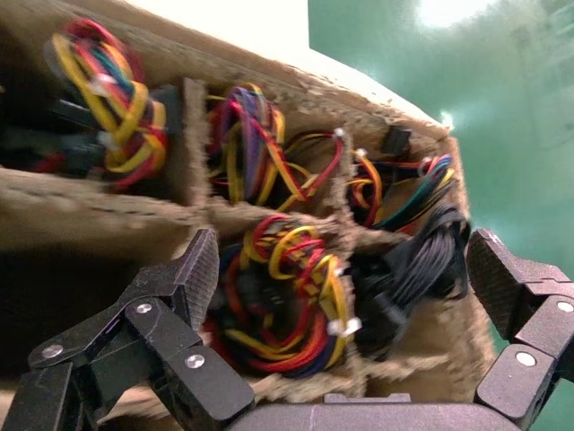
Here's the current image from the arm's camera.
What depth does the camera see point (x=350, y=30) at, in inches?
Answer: 73.4 in.
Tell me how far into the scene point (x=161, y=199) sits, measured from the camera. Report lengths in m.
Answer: 0.207 m.
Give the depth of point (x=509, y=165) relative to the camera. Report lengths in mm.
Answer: 2401 mm.
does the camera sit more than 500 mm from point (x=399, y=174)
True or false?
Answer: False.
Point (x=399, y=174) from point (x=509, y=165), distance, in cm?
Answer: 250.8 cm.
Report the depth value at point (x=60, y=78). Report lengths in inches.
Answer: 7.4 in.
